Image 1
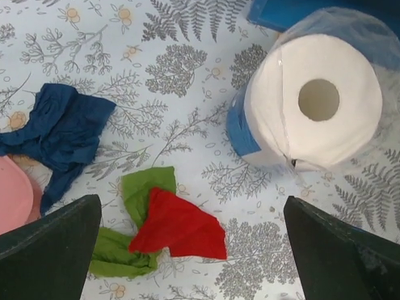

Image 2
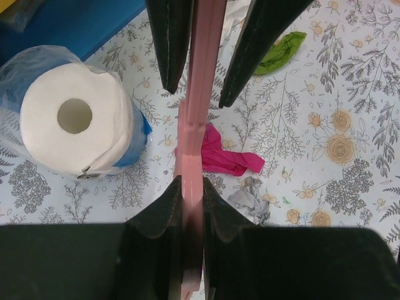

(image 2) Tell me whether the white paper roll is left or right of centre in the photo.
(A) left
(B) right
A
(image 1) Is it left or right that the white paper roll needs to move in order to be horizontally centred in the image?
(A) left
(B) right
A
